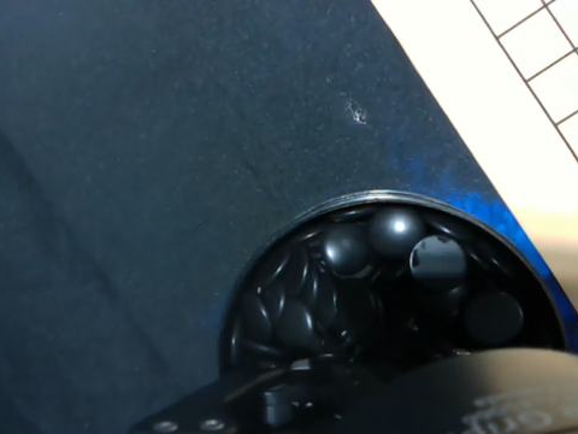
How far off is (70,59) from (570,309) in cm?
25.8

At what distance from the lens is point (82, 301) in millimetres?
272

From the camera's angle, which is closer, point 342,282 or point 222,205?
point 342,282

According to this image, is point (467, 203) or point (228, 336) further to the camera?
point (467, 203)

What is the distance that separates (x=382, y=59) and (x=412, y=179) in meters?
0.06

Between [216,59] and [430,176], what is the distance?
0.369ft

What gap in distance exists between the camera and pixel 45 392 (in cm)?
27.9

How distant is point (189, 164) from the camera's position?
0.26 m

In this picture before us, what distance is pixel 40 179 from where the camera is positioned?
270 mm

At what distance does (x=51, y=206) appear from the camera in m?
0.27

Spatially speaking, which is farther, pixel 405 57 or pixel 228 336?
pixel 405 57

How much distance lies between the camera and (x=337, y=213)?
0.690 ft

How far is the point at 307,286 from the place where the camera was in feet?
0.71

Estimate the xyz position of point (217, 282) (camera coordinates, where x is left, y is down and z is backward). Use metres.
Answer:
(0.035, 0.032, -0.262)

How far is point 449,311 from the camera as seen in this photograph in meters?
0.20

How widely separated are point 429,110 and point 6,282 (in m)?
0.22

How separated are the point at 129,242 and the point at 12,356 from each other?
0.09 m

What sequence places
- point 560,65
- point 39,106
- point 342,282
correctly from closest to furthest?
point 342,282 → point 560,65 → point 39,106

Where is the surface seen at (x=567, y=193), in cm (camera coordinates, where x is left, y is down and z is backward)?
(-12.1, -1.0, -23.8)

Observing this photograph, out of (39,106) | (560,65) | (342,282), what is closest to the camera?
(342,282)

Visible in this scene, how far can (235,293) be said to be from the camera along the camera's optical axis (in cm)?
21.7

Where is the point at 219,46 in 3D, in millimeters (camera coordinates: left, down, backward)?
(32, -79, -254)

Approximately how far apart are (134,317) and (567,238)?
20.4 centimetres
